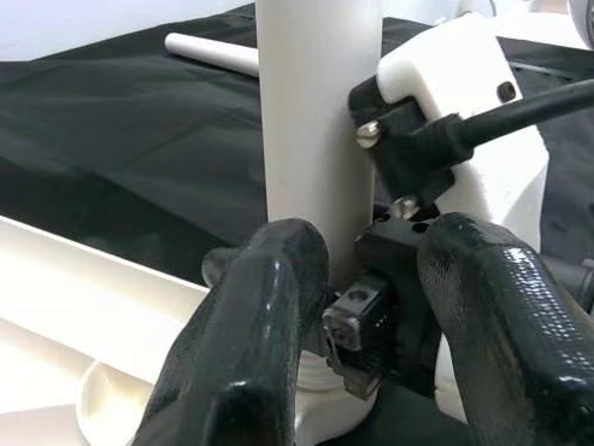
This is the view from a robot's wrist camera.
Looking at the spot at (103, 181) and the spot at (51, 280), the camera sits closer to the spot at (51, 280).
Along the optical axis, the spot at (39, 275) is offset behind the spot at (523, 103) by fifteen centimetres.
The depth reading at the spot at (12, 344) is twenty-three centimetres.
